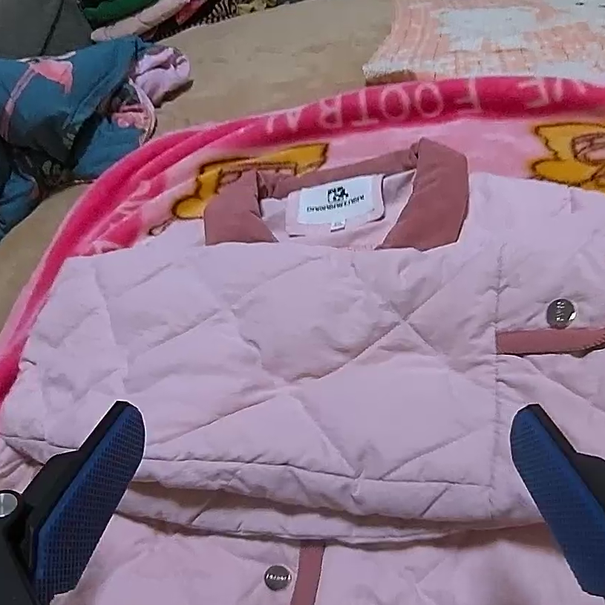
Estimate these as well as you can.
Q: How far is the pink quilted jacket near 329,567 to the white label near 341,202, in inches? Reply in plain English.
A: The pink quilted jacket near 329,567 and the white label near 341,202 sit about 11.6 in from each other.
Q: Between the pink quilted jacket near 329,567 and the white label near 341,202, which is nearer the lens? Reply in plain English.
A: In this photo, of the white label near 341,202 and the pink quilted jacket near 329,567, the one closer to the camera is the pink quilted jacket.
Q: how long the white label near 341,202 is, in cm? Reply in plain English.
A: At its longest, the white label near 341,202 measures roughly 7.6 cm.
